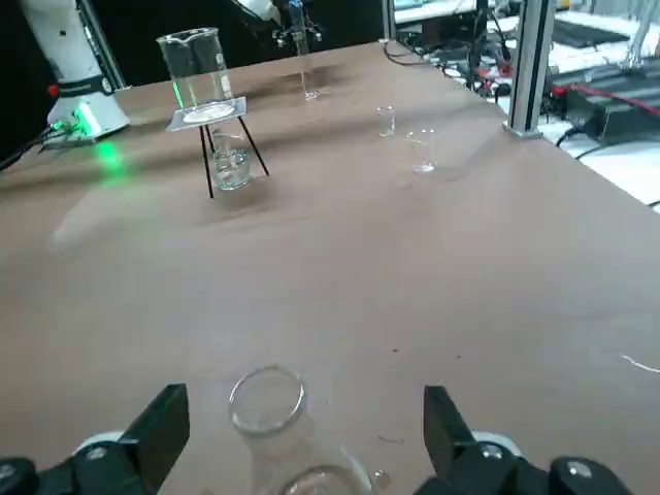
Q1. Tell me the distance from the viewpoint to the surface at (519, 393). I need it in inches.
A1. Roughly 12.6 in from the viewpoint.

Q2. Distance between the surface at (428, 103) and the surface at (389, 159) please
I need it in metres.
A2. I get 0.314 m.

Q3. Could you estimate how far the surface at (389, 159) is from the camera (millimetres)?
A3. Its depth is about 718 mm.

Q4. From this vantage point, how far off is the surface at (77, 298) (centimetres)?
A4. 51.2 cm.

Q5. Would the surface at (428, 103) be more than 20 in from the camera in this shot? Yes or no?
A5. Yes

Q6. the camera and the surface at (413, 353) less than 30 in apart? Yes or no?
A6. Yes

